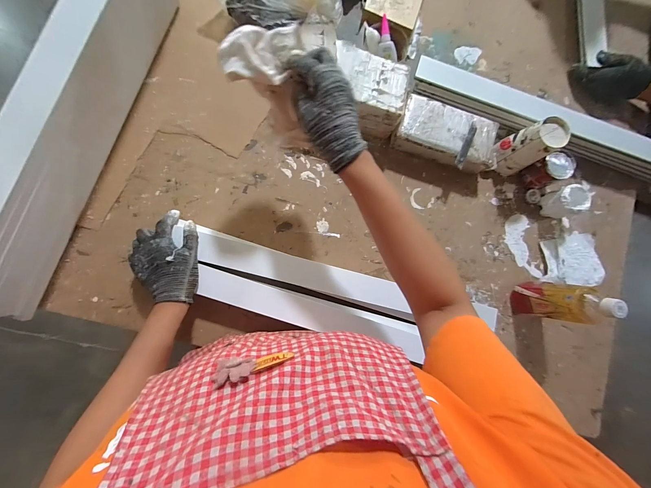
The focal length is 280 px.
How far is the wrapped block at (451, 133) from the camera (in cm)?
59.2
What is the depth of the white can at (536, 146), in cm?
57.6
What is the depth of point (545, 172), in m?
0.571
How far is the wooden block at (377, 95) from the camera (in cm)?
55.5
